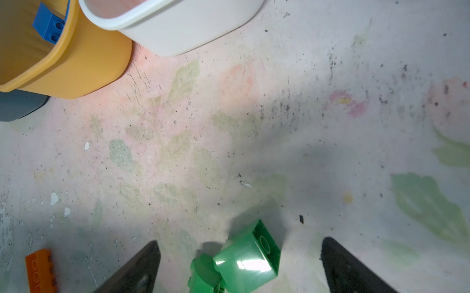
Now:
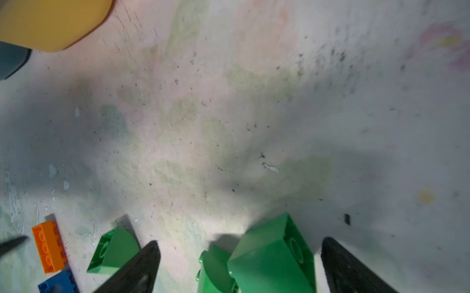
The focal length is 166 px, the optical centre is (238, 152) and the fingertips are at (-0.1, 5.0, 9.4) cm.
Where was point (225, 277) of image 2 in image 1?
[211, 275]
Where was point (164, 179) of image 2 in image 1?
[162, 199]
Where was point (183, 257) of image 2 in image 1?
[176, 268]
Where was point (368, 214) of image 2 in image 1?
[315, 214]
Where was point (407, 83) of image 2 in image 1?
[326, 124]
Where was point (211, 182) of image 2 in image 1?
[201, 198]
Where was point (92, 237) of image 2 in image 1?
[88, 261]
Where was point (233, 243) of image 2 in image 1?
[218, 248]
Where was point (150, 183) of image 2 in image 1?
[149, 204]
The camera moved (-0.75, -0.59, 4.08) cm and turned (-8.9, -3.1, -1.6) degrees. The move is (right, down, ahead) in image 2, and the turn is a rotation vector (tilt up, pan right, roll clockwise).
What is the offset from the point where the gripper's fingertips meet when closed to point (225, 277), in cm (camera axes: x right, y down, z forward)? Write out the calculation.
Match in image 1: (211, 275)
Lens distortion: small
With the camera's turn undone = (211, 275) rotated by (8.9, 3.1, 1.6) degrees = (219, 238)
Disparity in y = 238 - 277 = -39 px
Pixels from centre = 238 - 152 = 86 px
Depth = (focal length * move down - pixels from centre * move ahead) / disparity = (166 * (-0.59) - 86 * 4.08) / (-39) = (-97.94 - 350.88) / (-39) = -448.82 / (-39) = 11.5 cm
Right of the camera: about -1.0 cm
Down from the camera: about 8.1 cm
Offset = (right, down, depth) - fingertips = (-1.0, 8.1, 11.5) - (-0.1, 5.0, 9.4) = (-0.9, 3.1, 2.1) cm
Between the fingers? no
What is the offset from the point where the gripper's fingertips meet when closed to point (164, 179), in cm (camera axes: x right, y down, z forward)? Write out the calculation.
Match in image 1: (162, 199)
Lens distortion: small, but non-square pixels can throw off triangulation
Depth: about 15.2 cm
Right of the camera: about -6.8 cm
Down from the camera: about 2.3 cm
Offset = (right, down, depth) - fingertips = (-6.8, 2.3, 15.2) - (-0.1, 5.0, 9.4) = (-6.7, -2.7, 5.8) cm
Between the fingers? no
